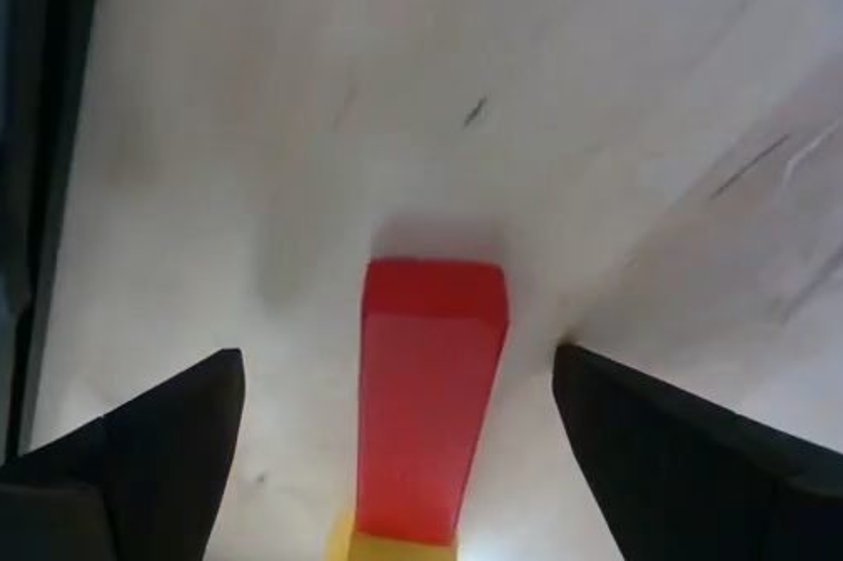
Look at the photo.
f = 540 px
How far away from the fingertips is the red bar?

Close to 1.1 centimetres.

